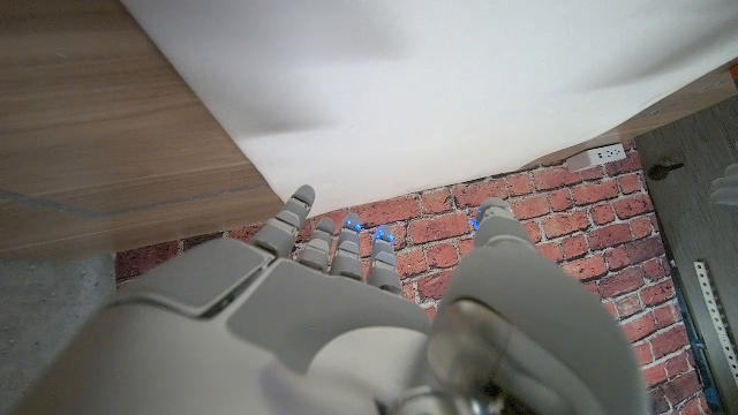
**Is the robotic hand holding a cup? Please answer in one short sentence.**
No, the robotic hand is not holding a cup.

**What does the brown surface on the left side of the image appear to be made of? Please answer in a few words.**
Wood or wood-effect laminate.

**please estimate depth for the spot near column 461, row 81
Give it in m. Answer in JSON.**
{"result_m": 0.244}

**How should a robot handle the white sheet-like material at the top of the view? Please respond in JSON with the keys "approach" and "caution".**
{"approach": "Grasp it gently near its free edge and move it slowly.", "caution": "Avoid excessive force, which could crease, dent or tear it."}

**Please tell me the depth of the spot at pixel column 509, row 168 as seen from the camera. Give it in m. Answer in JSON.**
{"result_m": 0.726}

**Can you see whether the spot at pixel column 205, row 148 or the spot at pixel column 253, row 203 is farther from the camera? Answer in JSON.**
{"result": "spot at pixel column 253, row 203"}

